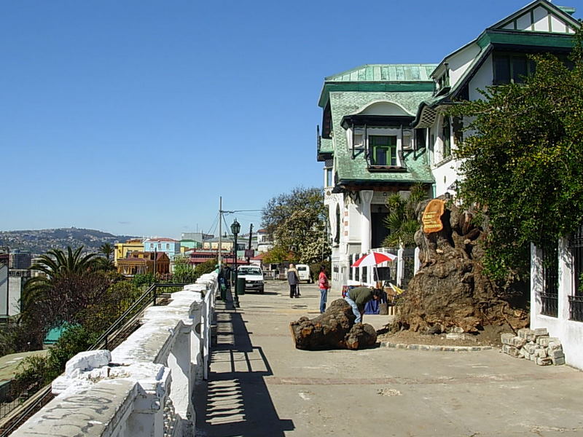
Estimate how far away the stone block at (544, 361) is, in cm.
1146.9
